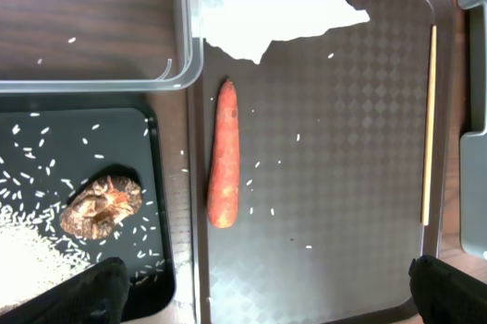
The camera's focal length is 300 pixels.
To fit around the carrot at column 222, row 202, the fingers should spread 2.4 cm.
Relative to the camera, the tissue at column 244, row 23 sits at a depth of 25.8 cm.
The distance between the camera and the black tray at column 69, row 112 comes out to 24.8 cm.
